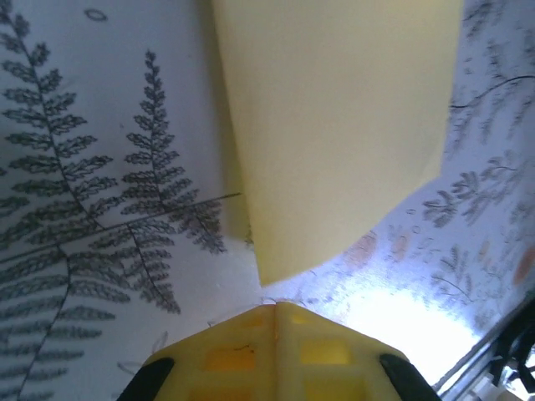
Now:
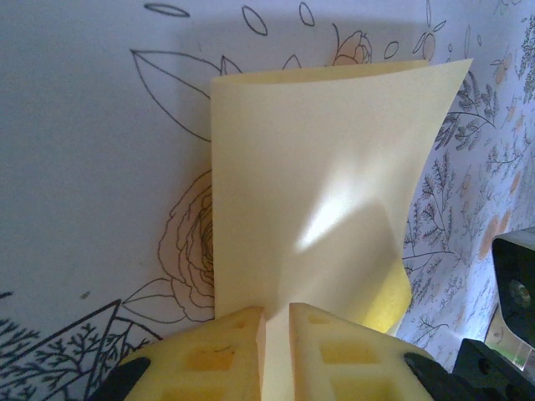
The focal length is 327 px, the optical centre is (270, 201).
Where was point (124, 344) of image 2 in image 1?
moved
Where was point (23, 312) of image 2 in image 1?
out of view
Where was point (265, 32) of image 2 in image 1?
out of view
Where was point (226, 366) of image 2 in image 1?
on the gripper
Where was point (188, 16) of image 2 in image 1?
out of view
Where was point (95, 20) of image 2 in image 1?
out of view
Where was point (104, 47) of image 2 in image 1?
out of view
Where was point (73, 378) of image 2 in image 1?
out of view
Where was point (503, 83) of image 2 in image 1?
out of view
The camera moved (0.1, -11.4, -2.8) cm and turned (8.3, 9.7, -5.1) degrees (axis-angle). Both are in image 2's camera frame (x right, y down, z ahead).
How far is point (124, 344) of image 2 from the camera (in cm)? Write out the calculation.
In image 1: it moved, so can't triangulate
Depth by eye ~ 6.7 cm
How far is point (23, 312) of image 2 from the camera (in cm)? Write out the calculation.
In image 1: out of view, so can't triangulate
Depth by eye ~ 5.3 cm
